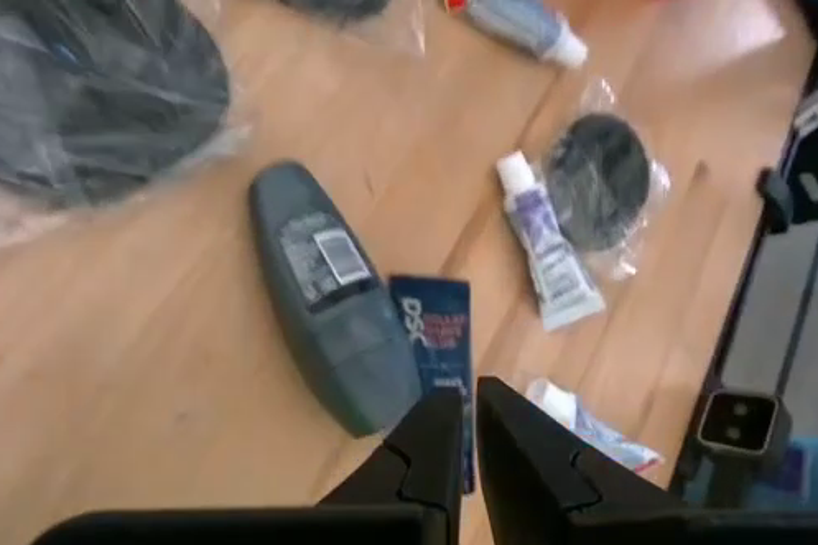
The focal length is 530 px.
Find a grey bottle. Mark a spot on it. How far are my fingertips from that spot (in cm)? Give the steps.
Where the fingertips would meet: pixel (465, 395), depth ≈ 11.0 cm
Grey bottle: pixel (329, 297), depth ≈ 20.2 cm
Forward = object depth − fingertip depth = 20.2 − 11.0 = 9.2 cm
Right of the fingertips ≈ -4.3 cm
Down from the fingertips ≈ -2.1 cm
Straight-line distance = √(forward² + right² + down²) = √(9.2² + (-4.3)² + (-2.1)²) = 10.4 cm
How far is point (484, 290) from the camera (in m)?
0.286
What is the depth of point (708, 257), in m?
0.403
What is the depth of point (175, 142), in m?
0.197
